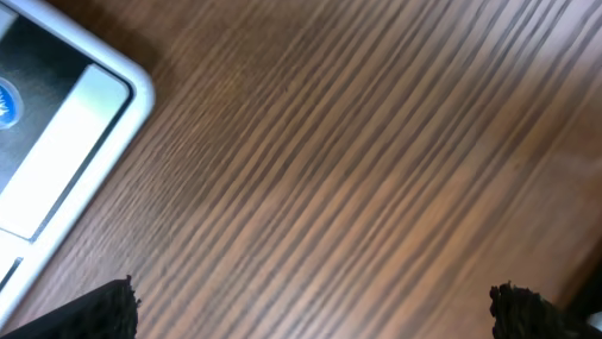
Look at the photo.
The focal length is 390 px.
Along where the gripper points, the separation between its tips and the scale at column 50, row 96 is five centimetres.
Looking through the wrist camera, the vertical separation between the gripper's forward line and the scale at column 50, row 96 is four centimetres up.
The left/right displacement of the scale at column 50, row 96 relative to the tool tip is nine centimetres left.
